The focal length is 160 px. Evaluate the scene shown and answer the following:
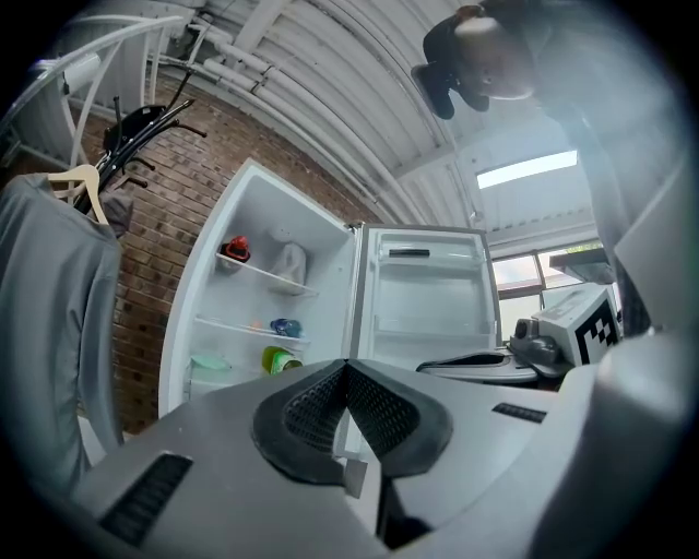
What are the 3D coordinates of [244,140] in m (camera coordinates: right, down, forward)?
(-0.744, -0.995, 0.864)

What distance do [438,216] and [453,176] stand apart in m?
0.755

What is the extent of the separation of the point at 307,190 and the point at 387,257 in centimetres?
108.6

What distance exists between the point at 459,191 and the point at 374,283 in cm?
227.4

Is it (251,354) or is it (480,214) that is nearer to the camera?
(251,354)

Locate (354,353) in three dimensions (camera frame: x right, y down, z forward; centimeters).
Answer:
(2.0, 22.1, 45.8)

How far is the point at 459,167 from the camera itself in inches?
59.92

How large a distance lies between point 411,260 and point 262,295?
0.684 m

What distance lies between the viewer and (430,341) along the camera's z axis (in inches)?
16.75

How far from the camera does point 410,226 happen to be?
1.879ft

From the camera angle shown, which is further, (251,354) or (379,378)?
(251,354)

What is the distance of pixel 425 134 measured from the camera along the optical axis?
1.267 m

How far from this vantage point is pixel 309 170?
1296 millimetres

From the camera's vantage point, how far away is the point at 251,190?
0.448m

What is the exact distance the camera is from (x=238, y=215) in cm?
55.1

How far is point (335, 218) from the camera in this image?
60.9 centimetres

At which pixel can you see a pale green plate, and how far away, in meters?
[208, 367], 0.439 meters

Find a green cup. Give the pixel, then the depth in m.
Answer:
(281, 357), 0.541 m

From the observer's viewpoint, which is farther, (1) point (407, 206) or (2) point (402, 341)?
(1) point (407, 206)
